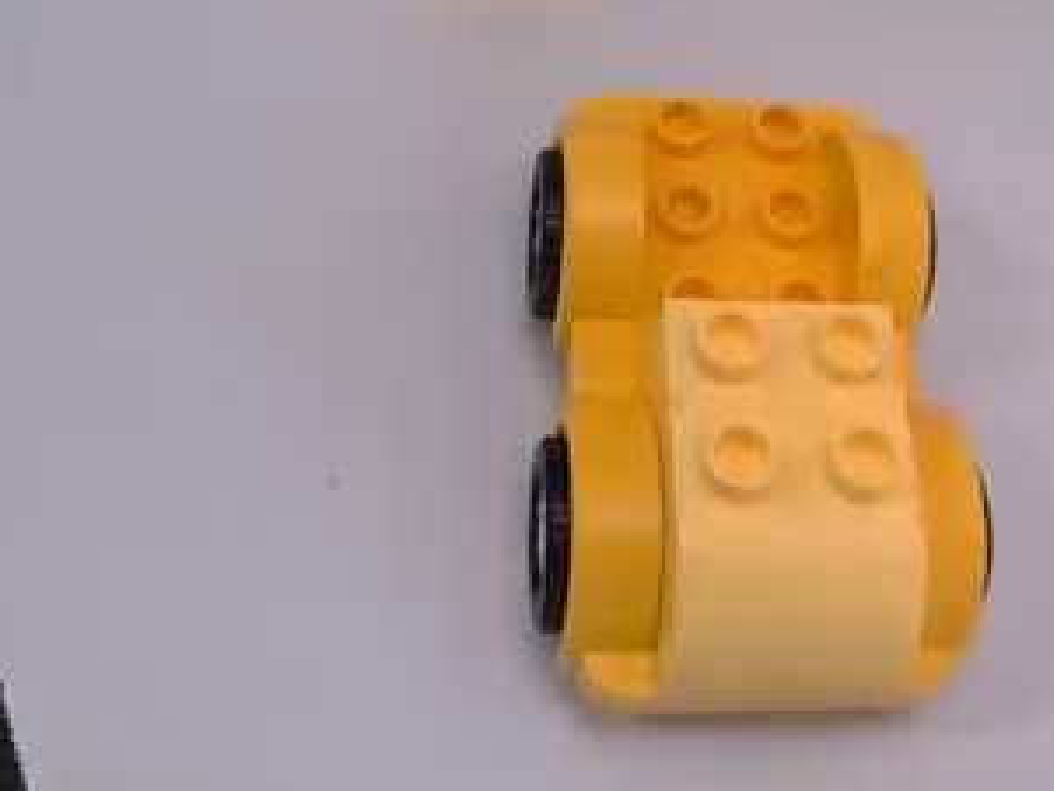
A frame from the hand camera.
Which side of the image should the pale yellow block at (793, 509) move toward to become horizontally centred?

left

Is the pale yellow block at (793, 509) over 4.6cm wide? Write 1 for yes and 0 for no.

0

